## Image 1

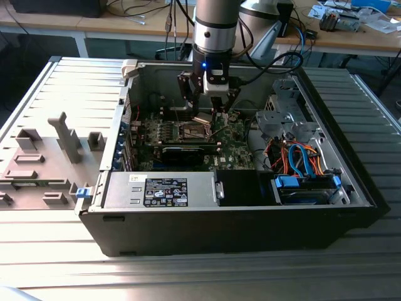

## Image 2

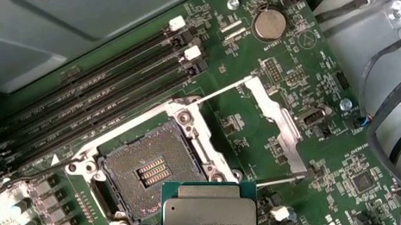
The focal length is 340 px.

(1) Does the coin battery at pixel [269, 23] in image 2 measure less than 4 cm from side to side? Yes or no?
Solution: yes
